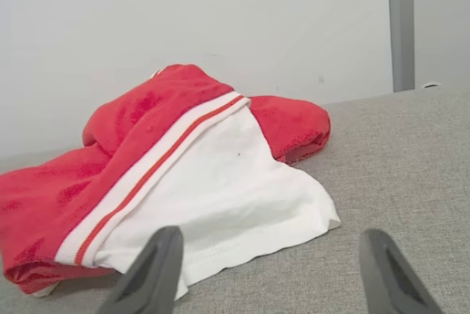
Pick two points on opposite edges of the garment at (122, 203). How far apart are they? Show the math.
Actual span: about 22.8 cm
Edge pixels: (2, 256), (326, 115)
Span in pixels = sqrt((326 - 2)^2 + (256 - 115)^2) = 353 px
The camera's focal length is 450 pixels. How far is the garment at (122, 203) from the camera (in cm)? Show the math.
Depth = focal length * actual span / span in pixels = 450 * 22.8 / 353 = 29.1 cm
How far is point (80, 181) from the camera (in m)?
0.267
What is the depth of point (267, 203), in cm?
27.2
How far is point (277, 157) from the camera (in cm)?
31.7
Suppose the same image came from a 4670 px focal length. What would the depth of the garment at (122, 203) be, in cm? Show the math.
Depth = focal length * actual span / span in pixels = 4670 * 22.8 / 353 = 301.6 cm
